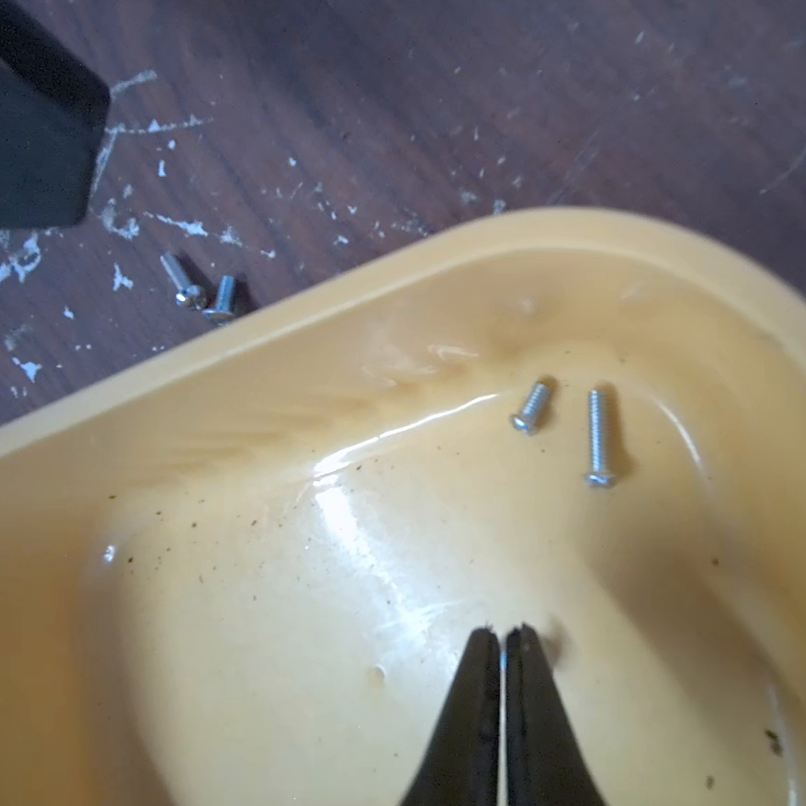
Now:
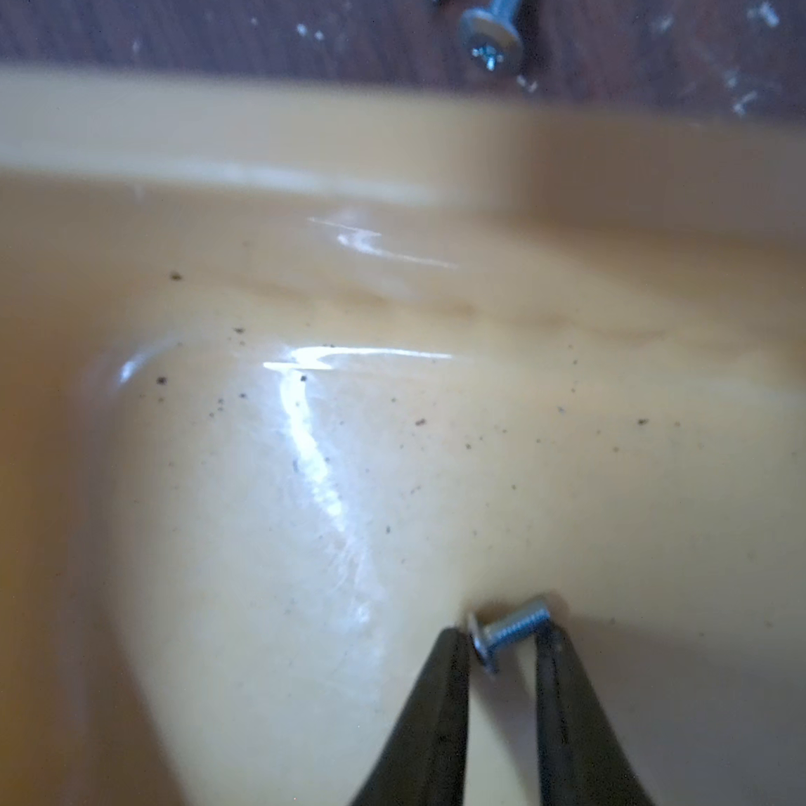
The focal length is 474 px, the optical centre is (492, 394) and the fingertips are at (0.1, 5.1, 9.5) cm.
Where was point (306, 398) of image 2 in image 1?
[198, 537]
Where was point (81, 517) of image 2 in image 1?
[104, 665]
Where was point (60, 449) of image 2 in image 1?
[84, 624]
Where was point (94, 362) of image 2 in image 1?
[88, 562]
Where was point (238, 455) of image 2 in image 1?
[177, 586]
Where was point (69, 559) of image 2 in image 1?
[102, 696]
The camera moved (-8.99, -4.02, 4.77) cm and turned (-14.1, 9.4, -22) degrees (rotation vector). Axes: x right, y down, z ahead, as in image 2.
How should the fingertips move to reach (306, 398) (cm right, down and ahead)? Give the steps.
Match in image 1: (198, 537)
Lens distortion: small
With the camera's turn undone = (198, 537) rotated by (14.1, -9.4, 22) degrees = (69, 281)
Disparity in x = 69 - 306 = -237 px
Pixels from centre = 69 - 492 = -423 px
Depth = (focal length * move right - pixels from centre * move ahead) / disparity = (474 * (-8.99) - (-423) * 4.77) / (-237) = (-4261.26 - (-2017.71)) / (-237) = -2243.55 / (-237) = 9.5 cm
Right of the camera = (x - centre x) * depth / focal length = (306 - 492) * 9.5 / 474 = -3.7 cm
Down from the camera = (y - centre y) * depth / focal length = (398 - 394) * 9.5 / 474 = 0.1 cm
Offset = (right, down, depth) - fingertips = (-3.7, 0.1, 9.5) - (0.1, 5.1, 9.5) = (-3.8, -5.0, 0.0) cm
Between the fingers? no
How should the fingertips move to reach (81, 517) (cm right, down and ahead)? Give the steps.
Match in image 1: (104, 665)
Lens distortion: small
With the camera's turn undone = (104, 665) rotated by (14.1, -9.4, 22) degrees = (-73, 373)
Disparity in x = -73 - 81 = -154 px
Pixels from centre = -73 - 492 = -565 px
Depth = (focal length * move right - pixels from centre * move ahead) / disparity = (474 * (-8.99) - (-565) * 4.77) / (-154) = (-4261.26 - (-2695.05)) / (-154) = -1566.21 / (-154) = 10.2 cm
Right of the camera ~ -8.9 cm
Down from the camera ~ 2.4 cm
Offset = (right, down, depth) - fingertips = (-8.9, 2.4, 10.2) - (0.1, 5.1, 9.5) = (-9.0, -2.7, 0.7) cm
Between the fingers? no
